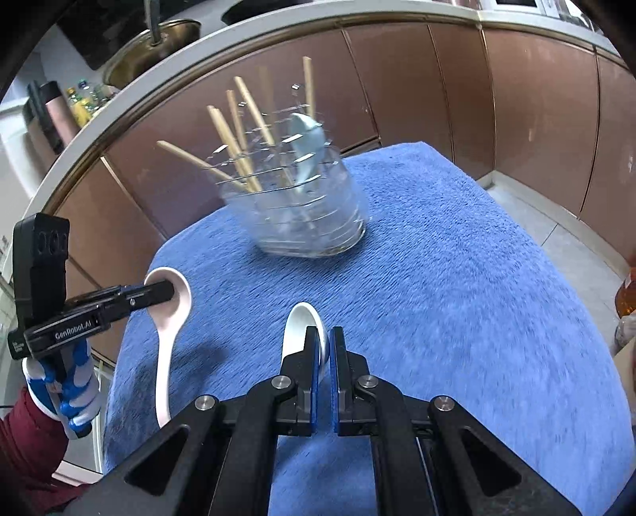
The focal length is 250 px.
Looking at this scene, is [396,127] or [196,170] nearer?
[196,170]

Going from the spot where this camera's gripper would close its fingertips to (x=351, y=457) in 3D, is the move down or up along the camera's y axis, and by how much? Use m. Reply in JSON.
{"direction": "down", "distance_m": 0.089}

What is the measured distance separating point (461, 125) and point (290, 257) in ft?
2.461

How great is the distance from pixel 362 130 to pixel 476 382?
55.3 cm

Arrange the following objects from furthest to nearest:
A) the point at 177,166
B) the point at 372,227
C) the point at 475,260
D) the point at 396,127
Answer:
the point at 396,127 > the point at 177,166 > the point at 372,227 > the point at 475,260

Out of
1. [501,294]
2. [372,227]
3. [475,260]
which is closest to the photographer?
[501,294]

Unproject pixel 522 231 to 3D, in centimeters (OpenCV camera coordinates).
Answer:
(20.7, -4.1, 19.2)

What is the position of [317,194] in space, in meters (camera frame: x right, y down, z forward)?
(-0.005, -0.060, 0.189)

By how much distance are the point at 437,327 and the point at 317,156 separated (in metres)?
0.157

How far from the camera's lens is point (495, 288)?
0.558 ft

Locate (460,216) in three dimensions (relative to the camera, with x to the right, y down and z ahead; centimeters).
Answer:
(15.0, -5.9, 23.4)

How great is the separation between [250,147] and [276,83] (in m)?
0.273

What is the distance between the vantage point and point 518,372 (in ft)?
0.399

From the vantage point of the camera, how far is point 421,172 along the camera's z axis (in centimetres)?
31.0

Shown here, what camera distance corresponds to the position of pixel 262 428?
5.6 cm

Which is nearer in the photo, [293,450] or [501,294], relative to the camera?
[293,450]

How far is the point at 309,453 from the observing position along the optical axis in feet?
0.452

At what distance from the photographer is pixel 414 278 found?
20.6cm

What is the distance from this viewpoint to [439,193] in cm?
26.8

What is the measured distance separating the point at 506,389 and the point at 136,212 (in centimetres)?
61.4

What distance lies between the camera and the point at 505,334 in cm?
14.4

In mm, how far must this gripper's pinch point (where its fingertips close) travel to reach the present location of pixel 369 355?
64

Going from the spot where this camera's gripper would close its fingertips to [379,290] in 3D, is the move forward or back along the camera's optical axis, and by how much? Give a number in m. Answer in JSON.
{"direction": "forward", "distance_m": 0.081}

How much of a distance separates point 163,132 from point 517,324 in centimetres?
57.1

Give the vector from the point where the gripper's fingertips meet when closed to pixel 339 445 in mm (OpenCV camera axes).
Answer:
(10, 84, 8)

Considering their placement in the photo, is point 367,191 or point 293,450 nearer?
point 293,450

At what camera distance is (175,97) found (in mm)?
299
